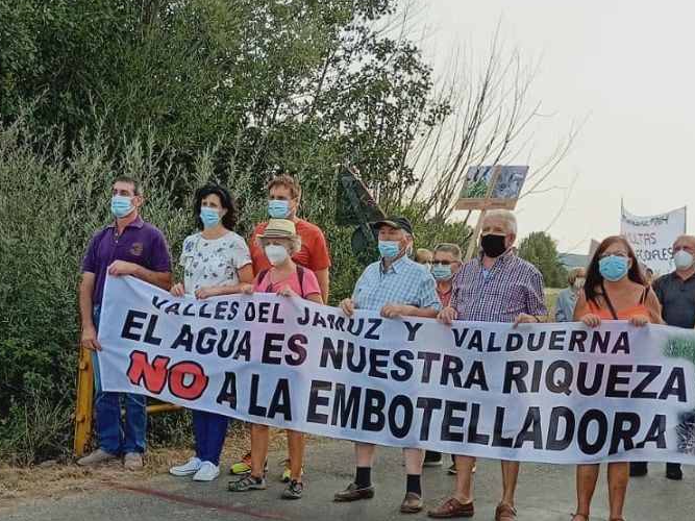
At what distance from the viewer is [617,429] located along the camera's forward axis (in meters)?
6.03

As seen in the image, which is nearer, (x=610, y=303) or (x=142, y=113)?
(x=610, y=303)

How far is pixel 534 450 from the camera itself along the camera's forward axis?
6.21 m

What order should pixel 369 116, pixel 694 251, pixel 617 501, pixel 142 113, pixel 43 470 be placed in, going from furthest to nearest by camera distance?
1. pixel 369 116
2. pixel 142 113
3. pixel 694 251
4. pixel 43 470
5. pixel 617 501

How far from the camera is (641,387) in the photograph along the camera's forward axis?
6.02 metres

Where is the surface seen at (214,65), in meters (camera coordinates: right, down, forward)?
(-2.00, -2.93, 14.96)

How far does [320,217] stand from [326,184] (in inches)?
40.1

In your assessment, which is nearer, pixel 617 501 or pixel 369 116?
pixel 617 501

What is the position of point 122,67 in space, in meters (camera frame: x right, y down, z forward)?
(-3.19, -2.74, 14.14)

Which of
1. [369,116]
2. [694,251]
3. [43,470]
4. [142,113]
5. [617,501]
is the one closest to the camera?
[617,501]

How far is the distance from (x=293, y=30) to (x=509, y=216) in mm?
10358

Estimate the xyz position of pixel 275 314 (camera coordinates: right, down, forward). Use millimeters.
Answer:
(-513, 383, 7111)

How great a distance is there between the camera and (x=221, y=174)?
15370mm

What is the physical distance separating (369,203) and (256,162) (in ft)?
15.9

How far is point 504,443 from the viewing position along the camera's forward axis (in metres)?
6.33

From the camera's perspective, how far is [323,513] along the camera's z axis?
21.2 feet

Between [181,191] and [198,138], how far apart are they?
92 centimetres

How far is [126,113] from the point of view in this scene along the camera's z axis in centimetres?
1389

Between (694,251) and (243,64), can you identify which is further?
(243,64)

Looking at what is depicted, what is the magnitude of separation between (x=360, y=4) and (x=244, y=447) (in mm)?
12420

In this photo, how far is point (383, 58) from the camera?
751 inches

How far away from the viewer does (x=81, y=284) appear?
24.8ft

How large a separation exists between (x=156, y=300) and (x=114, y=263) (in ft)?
1.42
